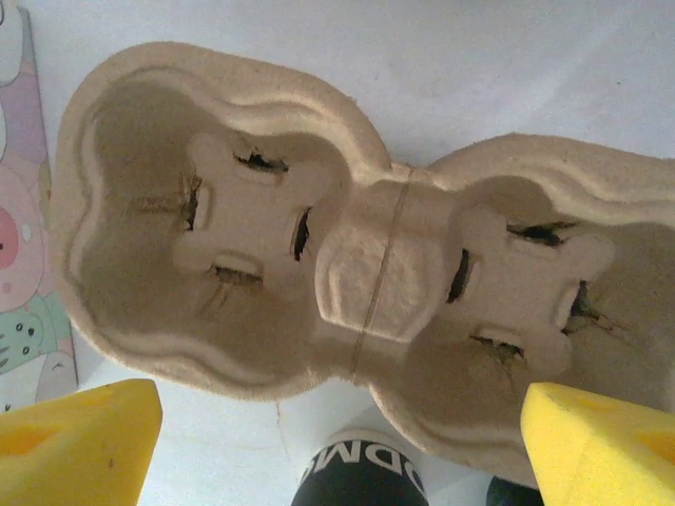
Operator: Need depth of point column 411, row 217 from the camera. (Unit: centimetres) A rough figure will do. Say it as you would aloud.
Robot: twelve centimetres
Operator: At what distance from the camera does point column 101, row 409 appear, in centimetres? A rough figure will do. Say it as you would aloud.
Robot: seven centimetres
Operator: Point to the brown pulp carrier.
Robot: column 348, row 264
